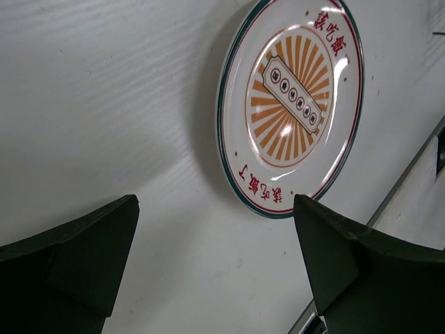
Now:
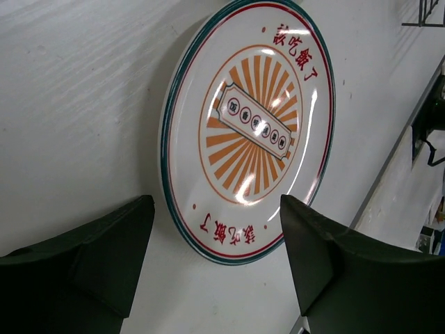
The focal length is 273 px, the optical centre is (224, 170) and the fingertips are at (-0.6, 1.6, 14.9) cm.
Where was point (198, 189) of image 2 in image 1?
[240, 140]
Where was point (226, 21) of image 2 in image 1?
[277, 0]
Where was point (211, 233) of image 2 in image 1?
[246, 182]
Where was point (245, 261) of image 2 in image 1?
[273, 215]
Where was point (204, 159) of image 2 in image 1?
[248, 116]
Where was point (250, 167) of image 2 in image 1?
[284, 134]
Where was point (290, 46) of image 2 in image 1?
[328, 32]
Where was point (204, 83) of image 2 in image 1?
[255, 51]
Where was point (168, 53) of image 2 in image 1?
[229, 22]
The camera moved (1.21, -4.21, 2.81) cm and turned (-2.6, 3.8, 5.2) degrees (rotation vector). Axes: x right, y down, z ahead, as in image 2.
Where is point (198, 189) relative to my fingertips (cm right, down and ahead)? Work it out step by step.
Same point in image 1: (240, 140)
Lens distortion: small
With the camera's turn undone = (240, 140) rotated by (2.6, -3.8, -5.2) degrees = (219, 127)
Disparity in y = 127 − 189 = -62 px
Pixels from centre = 127 − 170 = -43 px
Depth = (focal length × move down − pixels from centre × move ahead) ÷ disparity = (273 × (-4.21) − (-43) × 2.81) ÷ (-62) = (-1149.33 − (-120.83)) ÷ (-62) = -1028.5 ÷ (-62) = 16.6 cm
Right of the camera = (x − centre x) × depth ÷ focal length = (198 − 224) × 16.6 ÷ 273 = -1.6 cm
Down from the camera = (y − centre y) × depth ÷ focal length = (189 − 170) × 16.6 ÷ 273 = 1.2 cm
Offset = (right, down, depth) − fingertips = (-1.6, 1.2, 16.6) − (-0.6, 1.6, 14.9) = (-1.0, -0.4, 1.7) cm
Would closing now pinch that exact spot? maybe
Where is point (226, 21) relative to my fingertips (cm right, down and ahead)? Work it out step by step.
Same point in image 1: (277, 0)
Lens distortion: small
With the camera's turn undone = (277, 0) rotated by (2.6, -3.8, -5.2) degrees = (243, -19)
Disparity in y = -19 − 21 = -40 px
Pixels from centre = -19 − 170 = -189 px
Depth = (focal length × move down − pixels from centre × move ahead) ÷ disparity = (273 × (-4.21) − (-189) × 2.81) ÷ (-40) = (-1149.33 − (-531.09)) ÷ (-40) = -618.24 ÷ (-40) = 15.5 cm
Right of the camera = (x − centre x) × depth ÷ focal length = (226 − 224) × 15.5 ÷ 273 = 0.1 cm
Down from the camera = (y − centre y) × depth ÷ focal length = (21 − 170) × 15.5 ÷ 273 = -8.5 cm
Offset = (right, down, depth) − fingertips = (0.1, -8.5, 15.5) − (-0.6, 1.6, 14.9) = (0.7, -10.1, 0.6) cm
Would closing now pinch that exact spot? no
